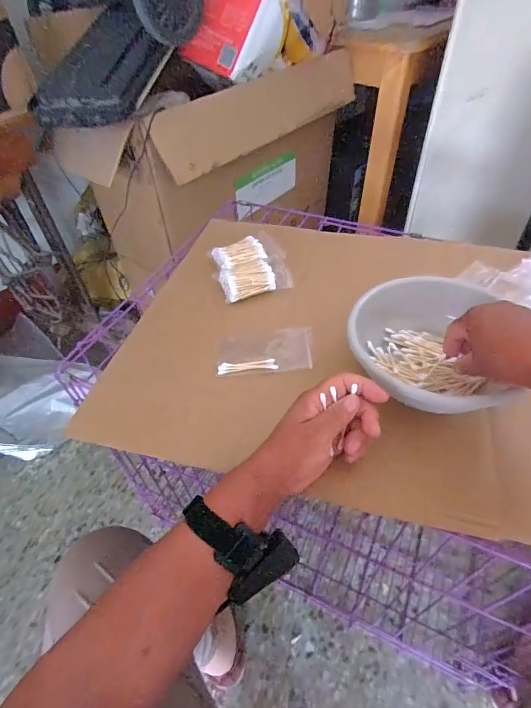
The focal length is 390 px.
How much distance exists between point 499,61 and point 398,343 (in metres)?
0.88

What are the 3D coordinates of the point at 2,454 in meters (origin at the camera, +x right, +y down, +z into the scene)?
(-0.693, 0.265, 1.015)

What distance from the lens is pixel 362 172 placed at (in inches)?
54.42

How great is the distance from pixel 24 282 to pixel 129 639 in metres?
1.03

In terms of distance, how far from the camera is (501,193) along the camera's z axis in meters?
1.05

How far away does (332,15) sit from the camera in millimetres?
951

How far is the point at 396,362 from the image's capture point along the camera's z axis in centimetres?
45.1

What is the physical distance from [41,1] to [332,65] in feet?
2.45

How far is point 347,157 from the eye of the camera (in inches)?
53.43

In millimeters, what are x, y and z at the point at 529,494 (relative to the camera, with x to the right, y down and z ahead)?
(249, 133, 363)

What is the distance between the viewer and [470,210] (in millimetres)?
1123

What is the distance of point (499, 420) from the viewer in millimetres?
396

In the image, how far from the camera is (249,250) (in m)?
0.61

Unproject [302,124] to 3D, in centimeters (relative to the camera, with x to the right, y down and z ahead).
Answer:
(10.9, -67.3, 113.1)

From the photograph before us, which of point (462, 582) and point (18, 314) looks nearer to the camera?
point (462, 582)

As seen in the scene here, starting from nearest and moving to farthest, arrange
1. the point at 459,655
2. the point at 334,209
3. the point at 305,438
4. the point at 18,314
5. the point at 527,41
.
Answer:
1. the point at 305,438
2. the point at 459,655
3. the point at 527,41
4. the point at 18,314
5. the point at 334,209

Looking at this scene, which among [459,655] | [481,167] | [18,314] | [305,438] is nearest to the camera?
[305,438]

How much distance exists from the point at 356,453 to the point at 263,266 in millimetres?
323

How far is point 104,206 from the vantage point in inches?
44.30

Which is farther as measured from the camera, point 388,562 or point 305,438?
point 388,562

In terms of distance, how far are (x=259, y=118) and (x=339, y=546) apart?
42.08 inches

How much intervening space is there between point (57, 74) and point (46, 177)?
269 millimetres

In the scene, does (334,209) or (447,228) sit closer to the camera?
(447,228)
